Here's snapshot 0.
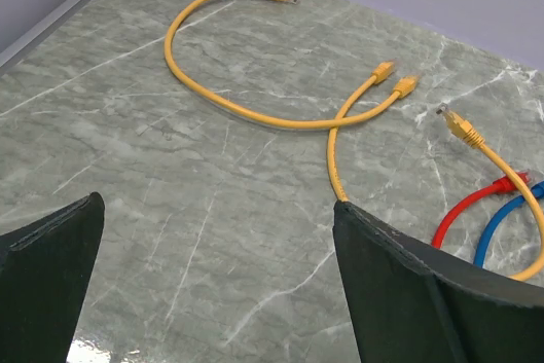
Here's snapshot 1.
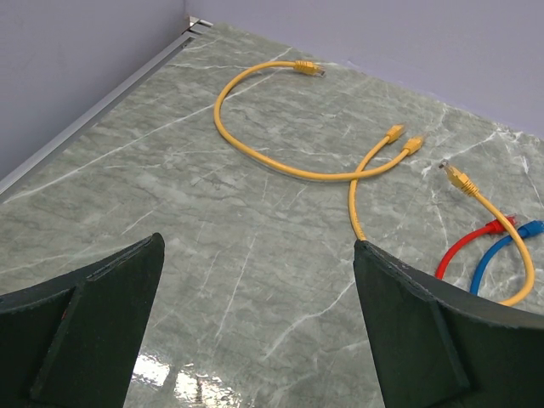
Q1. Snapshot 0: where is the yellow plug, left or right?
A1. right

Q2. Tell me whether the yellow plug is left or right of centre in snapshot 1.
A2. right

